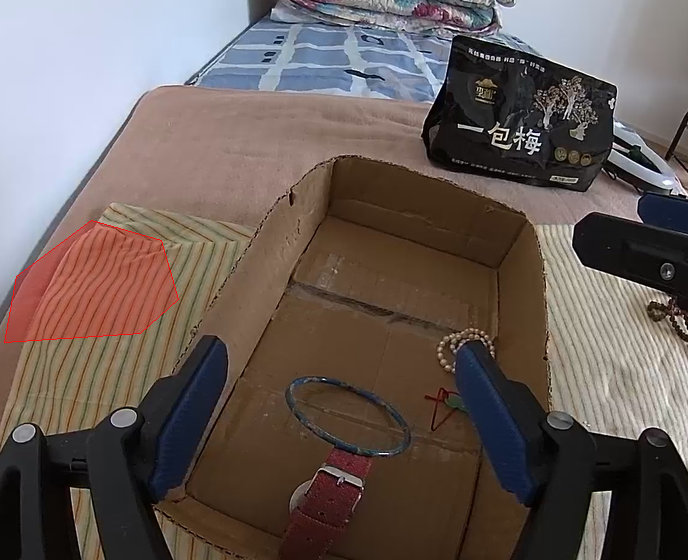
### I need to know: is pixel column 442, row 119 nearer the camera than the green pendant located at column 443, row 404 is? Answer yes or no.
no

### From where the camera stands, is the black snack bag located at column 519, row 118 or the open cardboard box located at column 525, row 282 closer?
open cardboard box

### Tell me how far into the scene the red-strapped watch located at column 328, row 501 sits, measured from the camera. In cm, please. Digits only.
12.8

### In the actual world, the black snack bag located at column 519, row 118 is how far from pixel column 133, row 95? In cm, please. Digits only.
49.3

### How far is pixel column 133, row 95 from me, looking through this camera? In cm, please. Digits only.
40.7

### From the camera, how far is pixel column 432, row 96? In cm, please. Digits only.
56.3

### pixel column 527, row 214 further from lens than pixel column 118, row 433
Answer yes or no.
yes

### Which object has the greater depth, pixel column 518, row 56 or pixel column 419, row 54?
pixel column 419, row 54

